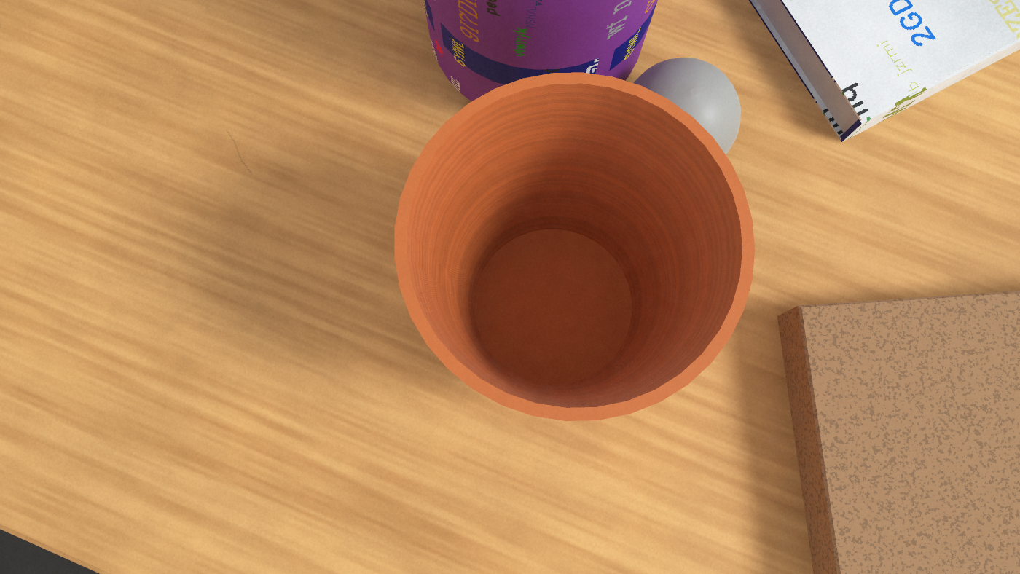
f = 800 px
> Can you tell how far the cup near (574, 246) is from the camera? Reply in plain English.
Along the camera's viewing axis, the cup near (574, 246) is 280mm out.
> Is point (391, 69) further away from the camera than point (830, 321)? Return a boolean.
true
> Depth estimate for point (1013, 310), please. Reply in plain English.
In this image, the depth of point (1013, 310) is roughly 258mm.
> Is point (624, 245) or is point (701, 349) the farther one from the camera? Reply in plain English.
Seen from the camera, of point (624, 245) and point (701, 349) the further one is point (624, 245).
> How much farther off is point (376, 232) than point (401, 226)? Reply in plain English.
Relative to the camera, point (376, 232) is deeper than point (401, 226) by 93mm.
